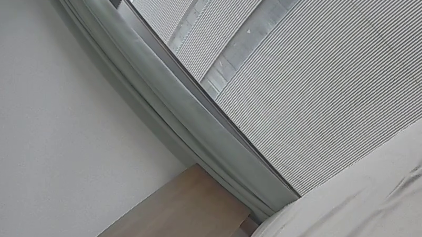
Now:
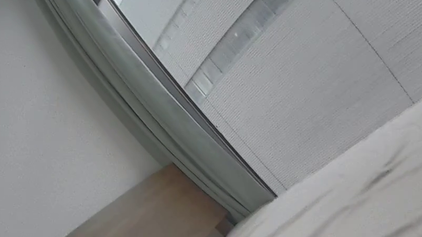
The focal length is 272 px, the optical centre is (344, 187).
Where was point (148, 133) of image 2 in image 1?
[173, 135]
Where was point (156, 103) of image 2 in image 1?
[181, 105]
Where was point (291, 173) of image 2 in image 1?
[310, 172]
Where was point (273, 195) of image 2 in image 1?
[296, 194]
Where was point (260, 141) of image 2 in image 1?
[283, 142]
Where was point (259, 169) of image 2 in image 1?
[282, 169]
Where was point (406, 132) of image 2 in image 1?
out of view
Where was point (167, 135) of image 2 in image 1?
[191, 136]
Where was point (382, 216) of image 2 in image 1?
[416, 221]
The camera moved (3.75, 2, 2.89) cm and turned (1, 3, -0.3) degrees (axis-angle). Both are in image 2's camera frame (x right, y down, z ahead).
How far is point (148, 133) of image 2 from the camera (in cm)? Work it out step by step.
In image 1: (173, 135)
Lens distortion: too large to triangulate
Depth ≈ 114.7 cm
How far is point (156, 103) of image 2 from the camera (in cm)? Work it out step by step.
In image 1: (181, 105)
Lens distortion: too large to triangulate
Depth ≈ 104.6 cm
